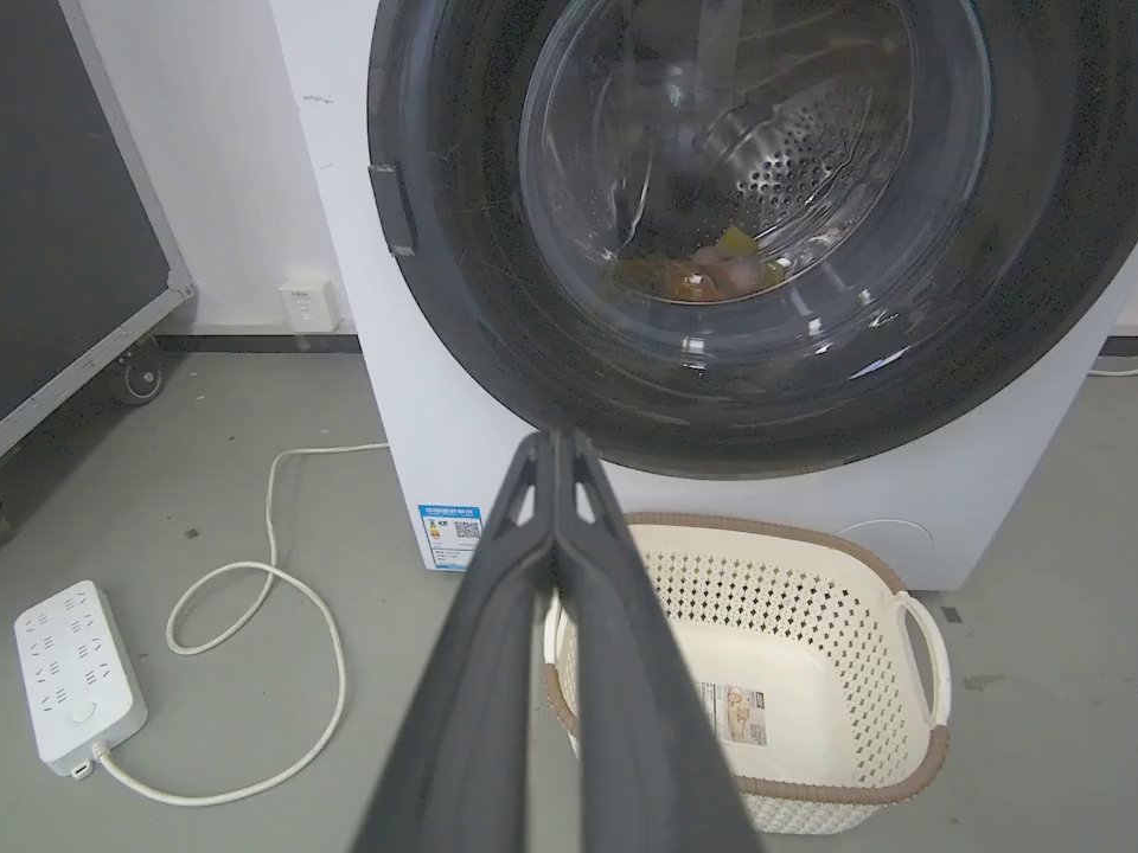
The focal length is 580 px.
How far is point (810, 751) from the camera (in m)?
0.538
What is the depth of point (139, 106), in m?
0.941
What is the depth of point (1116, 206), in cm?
33.8
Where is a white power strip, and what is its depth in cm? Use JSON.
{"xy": [78, 677], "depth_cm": 61.8}
